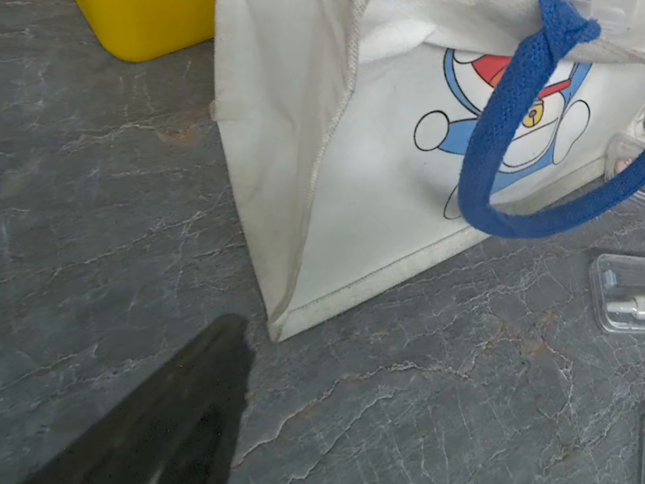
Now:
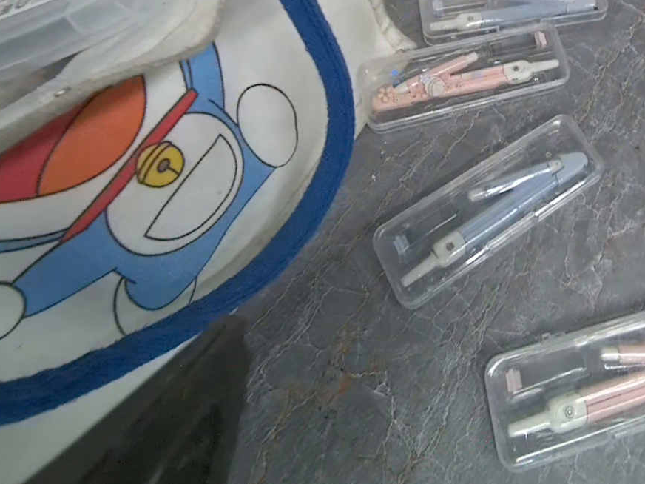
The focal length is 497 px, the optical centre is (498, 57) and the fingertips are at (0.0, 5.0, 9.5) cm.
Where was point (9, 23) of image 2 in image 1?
out of view
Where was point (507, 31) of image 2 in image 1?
out of view
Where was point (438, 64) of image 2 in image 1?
out of view
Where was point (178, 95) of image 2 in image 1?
[563, 78]
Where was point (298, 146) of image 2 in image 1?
[565, 157]
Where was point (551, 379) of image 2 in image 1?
out of view
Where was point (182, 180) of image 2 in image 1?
[531, 130]
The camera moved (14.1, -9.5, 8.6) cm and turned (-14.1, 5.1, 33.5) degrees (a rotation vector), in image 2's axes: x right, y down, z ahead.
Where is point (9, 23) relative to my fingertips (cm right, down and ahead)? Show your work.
Same point in image 1: out of view, so can't triangulate
Depth ≈ 18.9 cm
Right of the camera = (x - centre x) × depth / focal length = (9 - 498) × 18.9 / 497 = -18.6 cm
Down from the camera = (y - centre y) × depth / focal length = (23 - 57) × 18.9 / 497 = -1.3 cm
Offset = (right, down, depth) - fingertips = (-18.6, -1.3, 18.9) - (0.0, 5.0, 9.5) = (-18.6, -6.3, 9.4) cm
Between the fingers? no
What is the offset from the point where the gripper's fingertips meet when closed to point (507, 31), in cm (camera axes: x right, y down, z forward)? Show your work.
Same point in image 1: out of view, so can't triangulate
Depth ≈ 35.1 cm
Right of the camera = (x - centre x) × depth / focal length = (507 - 498) × 35.1 / 497 = 0.6 cm
Down from the camera = (y - centre y) × depth / focal length = (31 - 57) × 35.1 / 497 = -1.8 cm
Offset = (right, down, depth) - fingertips = (0.6, -1.8, 35.1) - (0.0, 5.0, 9.5) = (0.6, -6.8, 25.6) cm
Between the fingers? no
